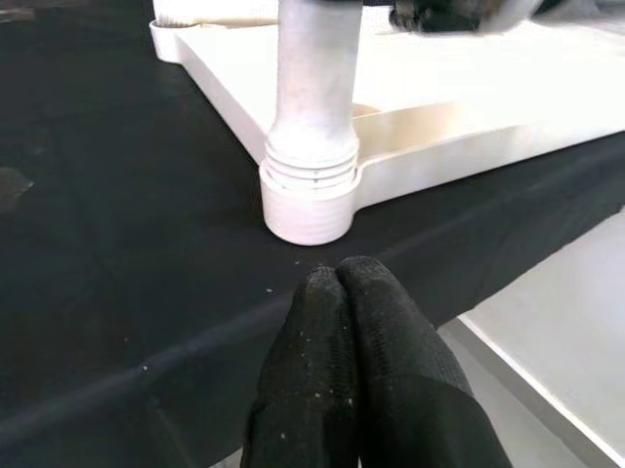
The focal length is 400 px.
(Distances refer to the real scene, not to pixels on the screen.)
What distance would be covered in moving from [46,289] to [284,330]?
18.4 centimetres

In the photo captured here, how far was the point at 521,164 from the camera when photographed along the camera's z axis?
0.321m

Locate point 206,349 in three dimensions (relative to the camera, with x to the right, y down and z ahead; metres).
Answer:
(-0.051, 0.054, 0.188)

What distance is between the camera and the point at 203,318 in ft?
0.638

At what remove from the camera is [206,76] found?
341 mm

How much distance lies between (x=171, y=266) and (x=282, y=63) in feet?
0.395

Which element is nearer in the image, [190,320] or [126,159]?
[190,320]

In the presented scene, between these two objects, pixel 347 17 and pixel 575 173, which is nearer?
pixel 347 17

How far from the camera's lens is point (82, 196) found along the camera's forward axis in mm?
253

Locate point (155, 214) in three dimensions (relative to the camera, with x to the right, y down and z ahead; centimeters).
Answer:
(-9.9, -1.3, 24.8)

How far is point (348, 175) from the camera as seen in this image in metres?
0.214

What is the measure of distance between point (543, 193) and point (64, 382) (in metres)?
0.327

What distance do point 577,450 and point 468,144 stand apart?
845 mm

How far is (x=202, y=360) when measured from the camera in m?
0.189

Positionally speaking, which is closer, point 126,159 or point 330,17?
point 330,17

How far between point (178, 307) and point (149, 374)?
3.5 cm

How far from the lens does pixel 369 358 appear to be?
0.214 feet

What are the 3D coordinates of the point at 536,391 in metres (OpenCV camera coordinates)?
(0.465, 0.326, 0.826)

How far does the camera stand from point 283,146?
0.202 m

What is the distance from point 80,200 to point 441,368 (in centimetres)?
25.7

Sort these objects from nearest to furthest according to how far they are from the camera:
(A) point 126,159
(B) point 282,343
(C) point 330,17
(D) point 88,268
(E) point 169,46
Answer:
(B) point 282,343
(C) point 330,17
(D) point 88,268
(A) point 126,159
(E) point 169,46

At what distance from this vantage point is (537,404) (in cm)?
83.1

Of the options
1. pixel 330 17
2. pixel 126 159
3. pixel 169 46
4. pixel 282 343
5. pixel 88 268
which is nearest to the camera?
pixel 282 343
